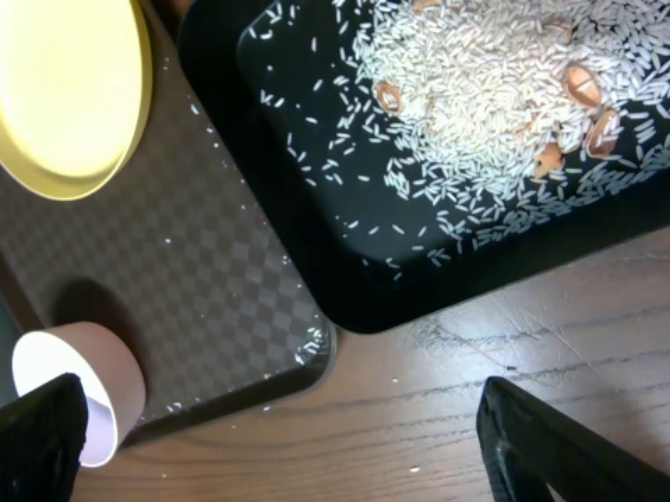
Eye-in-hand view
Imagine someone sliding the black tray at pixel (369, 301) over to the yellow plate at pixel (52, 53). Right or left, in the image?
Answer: Left.
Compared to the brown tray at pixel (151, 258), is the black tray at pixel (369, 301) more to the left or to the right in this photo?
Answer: Right.
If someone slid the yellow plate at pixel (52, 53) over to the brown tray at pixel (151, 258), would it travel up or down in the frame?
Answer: Down.
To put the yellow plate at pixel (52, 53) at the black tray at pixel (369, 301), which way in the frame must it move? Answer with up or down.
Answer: Down.
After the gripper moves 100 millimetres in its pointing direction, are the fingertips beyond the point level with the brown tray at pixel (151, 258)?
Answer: Nope.
